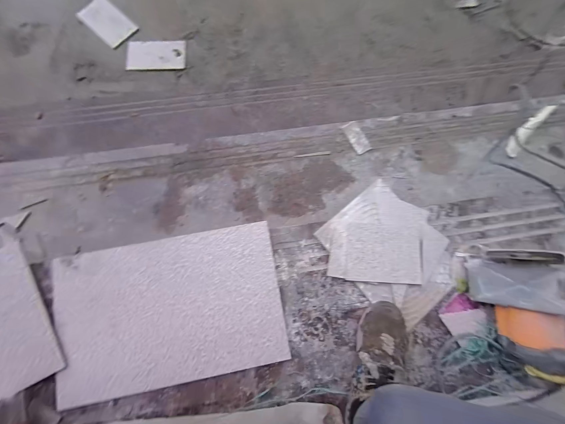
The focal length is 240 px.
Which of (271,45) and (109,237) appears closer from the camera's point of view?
(109,237)

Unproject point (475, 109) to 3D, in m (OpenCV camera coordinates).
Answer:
(0.678, -0.358, 0.847)

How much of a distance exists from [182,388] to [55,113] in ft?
4.45

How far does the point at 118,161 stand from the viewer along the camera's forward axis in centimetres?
84.9

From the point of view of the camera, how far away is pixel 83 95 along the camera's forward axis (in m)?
1.37

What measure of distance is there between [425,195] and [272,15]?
4.312ft

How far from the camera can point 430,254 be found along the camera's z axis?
22.12 inches

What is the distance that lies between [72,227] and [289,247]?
29.67 inches

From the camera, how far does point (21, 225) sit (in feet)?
2.81

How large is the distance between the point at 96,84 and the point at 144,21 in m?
0.47

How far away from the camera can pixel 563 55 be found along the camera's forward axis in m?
1.08

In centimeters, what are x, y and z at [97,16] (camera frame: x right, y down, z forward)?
(-104.8, -110.4, 136.9)

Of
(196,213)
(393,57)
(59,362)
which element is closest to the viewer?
(59,362)

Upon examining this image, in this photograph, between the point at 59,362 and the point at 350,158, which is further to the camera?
the point at 350,158

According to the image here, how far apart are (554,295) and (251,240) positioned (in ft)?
1.97

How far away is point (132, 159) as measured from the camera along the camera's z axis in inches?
32.93

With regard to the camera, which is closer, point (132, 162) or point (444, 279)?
point (444, 279)

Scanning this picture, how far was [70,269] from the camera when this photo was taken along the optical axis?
1.834ft

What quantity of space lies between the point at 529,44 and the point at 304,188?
5.103 ft

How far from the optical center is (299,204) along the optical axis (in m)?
0.80

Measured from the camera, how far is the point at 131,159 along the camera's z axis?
2.773 ft

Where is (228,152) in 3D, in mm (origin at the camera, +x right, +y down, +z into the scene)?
(-187, -203, 829)

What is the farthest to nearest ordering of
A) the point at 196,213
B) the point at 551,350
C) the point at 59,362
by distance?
the point at 196,213 > the point at 59,362 > the point at 551,350
